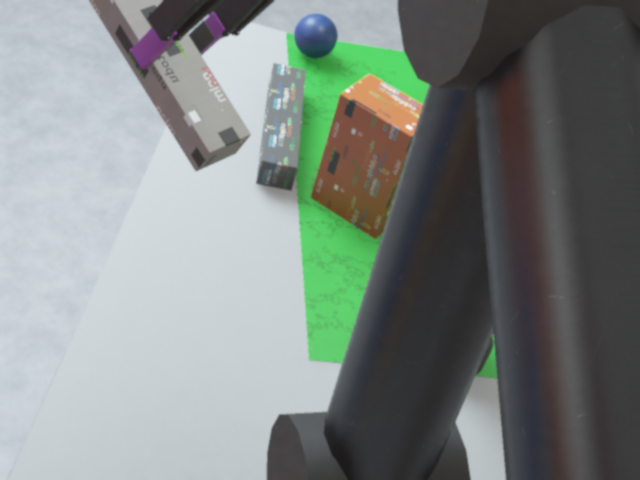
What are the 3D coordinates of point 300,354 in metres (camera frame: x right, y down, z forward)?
(-0.019, 0.114, 1.066)

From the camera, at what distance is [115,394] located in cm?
98.1

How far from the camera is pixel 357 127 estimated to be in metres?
1.148

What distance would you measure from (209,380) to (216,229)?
0.210 m

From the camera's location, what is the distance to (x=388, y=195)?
1169 millimetres

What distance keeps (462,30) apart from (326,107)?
89.8 centimetres

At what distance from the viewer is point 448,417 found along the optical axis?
0.674 metres

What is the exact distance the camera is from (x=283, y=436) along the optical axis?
754 mm

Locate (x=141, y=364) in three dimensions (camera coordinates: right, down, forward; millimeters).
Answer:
(-169, 118, 1013)

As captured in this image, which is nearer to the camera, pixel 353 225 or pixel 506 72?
pixel 506 72

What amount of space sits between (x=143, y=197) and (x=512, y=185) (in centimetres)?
76.4

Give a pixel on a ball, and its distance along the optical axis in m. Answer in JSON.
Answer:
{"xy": [315, 35], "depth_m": 1.408}

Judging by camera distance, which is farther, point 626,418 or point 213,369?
point 213,369

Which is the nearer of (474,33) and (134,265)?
(474,33)

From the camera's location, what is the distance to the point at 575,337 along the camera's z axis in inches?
17.19

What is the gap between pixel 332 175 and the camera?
1202 mm

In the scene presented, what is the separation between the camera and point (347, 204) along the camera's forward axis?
1.211 meters

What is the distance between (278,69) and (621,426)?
0.984 metres
